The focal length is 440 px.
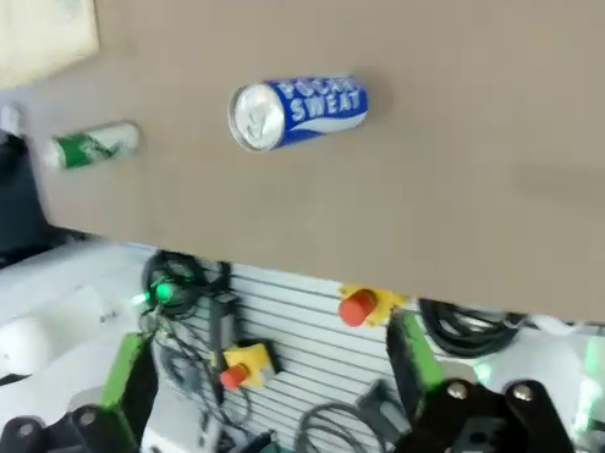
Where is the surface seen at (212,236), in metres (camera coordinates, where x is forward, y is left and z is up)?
(0.587, 0.122, -0.014)

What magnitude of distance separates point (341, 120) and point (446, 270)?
0.570 feet

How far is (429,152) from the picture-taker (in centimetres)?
37.9

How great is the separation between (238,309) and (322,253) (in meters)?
0.39

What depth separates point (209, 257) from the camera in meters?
0.60

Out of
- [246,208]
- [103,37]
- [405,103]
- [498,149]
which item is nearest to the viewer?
[498,149]

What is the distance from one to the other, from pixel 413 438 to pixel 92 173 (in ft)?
2.57

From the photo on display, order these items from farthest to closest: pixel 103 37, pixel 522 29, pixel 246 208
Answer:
pixel 103 37, pixel 246 208, pixel 522 29

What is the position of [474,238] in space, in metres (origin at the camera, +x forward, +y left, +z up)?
(0.379, -0.156, -0.012)

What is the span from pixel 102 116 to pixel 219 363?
513mm

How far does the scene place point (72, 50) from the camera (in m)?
0.58

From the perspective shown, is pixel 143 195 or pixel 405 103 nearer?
pixel 405 103

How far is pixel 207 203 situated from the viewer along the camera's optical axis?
1.880 ft

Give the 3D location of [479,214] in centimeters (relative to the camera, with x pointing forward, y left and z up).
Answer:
(37.0, -15.7, 1.0)

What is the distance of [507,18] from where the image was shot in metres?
0.30

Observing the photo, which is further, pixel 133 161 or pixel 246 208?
pixel 133 161

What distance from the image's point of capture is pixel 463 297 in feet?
1.32

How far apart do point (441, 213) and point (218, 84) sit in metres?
0.30

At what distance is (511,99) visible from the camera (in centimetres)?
32.2

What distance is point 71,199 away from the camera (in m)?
0.82

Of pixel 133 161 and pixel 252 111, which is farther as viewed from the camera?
pixel 133 161

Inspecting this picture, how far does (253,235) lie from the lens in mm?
541

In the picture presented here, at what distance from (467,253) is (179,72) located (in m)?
0.41
